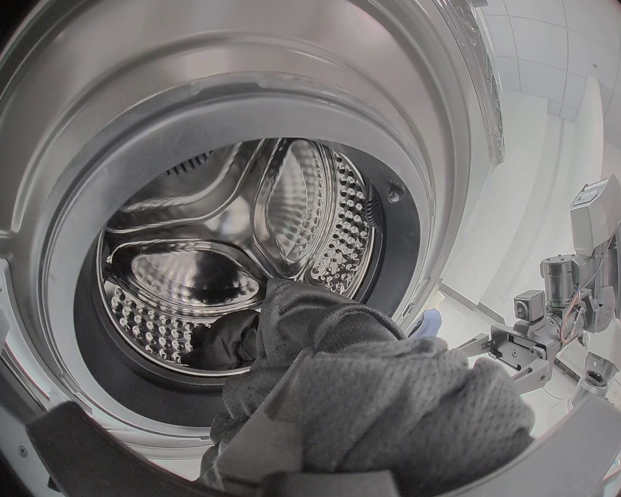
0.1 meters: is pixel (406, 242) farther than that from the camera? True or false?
true
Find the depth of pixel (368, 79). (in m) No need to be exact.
0.07 meters
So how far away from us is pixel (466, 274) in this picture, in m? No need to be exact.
1.74 meters
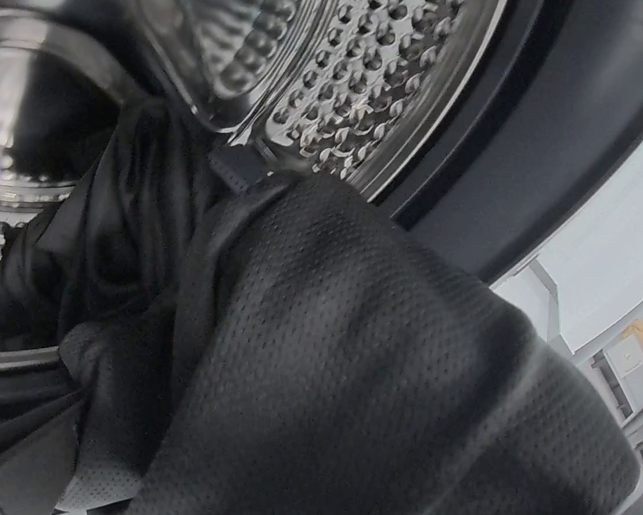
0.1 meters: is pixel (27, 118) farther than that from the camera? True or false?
true
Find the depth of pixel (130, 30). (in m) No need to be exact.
0.16 meters
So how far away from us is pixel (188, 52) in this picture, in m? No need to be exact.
0.22 meters
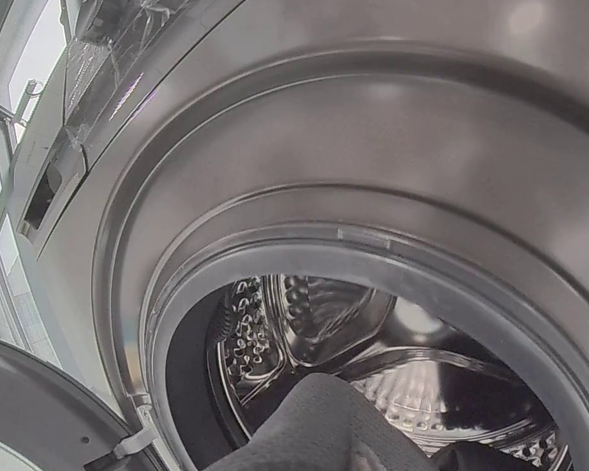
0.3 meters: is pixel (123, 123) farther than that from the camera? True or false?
false
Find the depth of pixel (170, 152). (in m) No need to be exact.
0.18 meters
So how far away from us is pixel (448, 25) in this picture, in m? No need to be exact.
0.09 meters
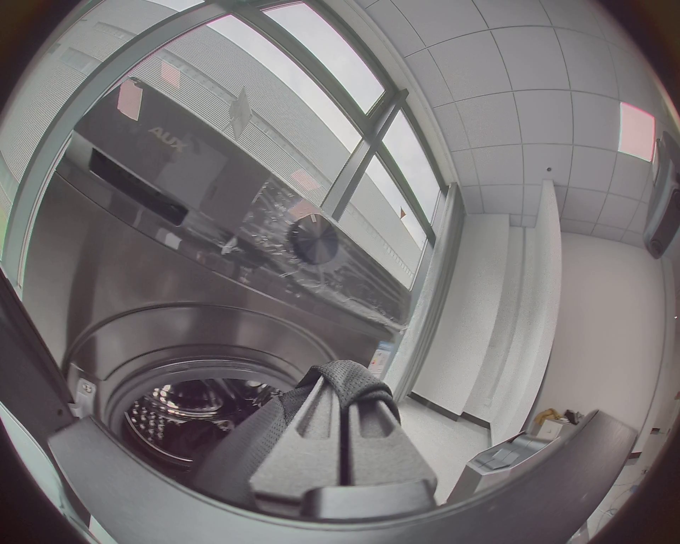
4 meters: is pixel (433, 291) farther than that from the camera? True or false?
false
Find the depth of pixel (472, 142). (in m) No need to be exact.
1.36 meters
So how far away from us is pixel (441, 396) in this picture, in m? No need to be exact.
1.74 meters
